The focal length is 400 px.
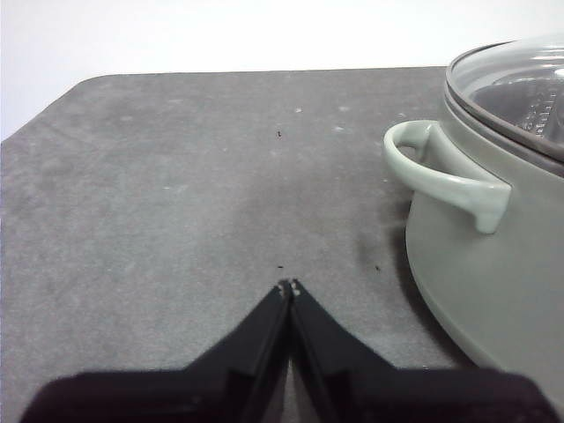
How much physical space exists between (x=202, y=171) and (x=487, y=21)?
610mm

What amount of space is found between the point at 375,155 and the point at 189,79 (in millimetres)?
404

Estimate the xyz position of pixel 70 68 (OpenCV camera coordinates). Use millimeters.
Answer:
(-396, -261, 728)

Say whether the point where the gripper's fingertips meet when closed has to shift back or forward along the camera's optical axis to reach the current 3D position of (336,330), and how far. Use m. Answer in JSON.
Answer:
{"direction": "back", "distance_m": 0.027}

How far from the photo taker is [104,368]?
0.785 ft

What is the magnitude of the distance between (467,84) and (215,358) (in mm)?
239

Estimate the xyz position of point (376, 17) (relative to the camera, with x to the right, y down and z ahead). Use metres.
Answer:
(0.154, -0.342, 0.704)

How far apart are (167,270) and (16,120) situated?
66.7 cm

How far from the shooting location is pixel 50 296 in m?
0.287

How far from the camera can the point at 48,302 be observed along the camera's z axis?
28.2 cm

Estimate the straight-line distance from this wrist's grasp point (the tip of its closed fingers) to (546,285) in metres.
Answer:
0.109

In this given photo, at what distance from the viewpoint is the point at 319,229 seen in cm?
34.6

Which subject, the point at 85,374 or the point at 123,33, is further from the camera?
the point at 123,33

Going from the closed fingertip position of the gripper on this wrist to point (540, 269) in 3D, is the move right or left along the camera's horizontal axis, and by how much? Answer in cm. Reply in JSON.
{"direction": "right", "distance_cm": 10.0}

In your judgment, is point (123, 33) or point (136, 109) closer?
point (136, 109)

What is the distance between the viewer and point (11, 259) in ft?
1.044

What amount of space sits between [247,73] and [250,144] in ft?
0.991

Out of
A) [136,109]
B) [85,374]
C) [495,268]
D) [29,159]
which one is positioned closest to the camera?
[85,374]

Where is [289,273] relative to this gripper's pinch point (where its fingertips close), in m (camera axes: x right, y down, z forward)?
(0.000, 0.017, 0.179)

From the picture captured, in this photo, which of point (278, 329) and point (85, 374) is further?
point (278, 329)

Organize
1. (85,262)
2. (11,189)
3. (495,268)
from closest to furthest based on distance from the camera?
1. (495,268)
2. (85,262)
3. (11,189)

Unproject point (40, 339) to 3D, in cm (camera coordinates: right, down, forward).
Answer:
(-15.9, 8.2, 25.7)

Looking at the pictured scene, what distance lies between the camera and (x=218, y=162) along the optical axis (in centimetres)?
44.9

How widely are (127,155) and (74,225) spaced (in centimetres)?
13.6

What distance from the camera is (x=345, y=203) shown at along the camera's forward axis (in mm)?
378

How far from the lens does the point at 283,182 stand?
41.0cm

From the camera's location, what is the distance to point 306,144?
0.485m
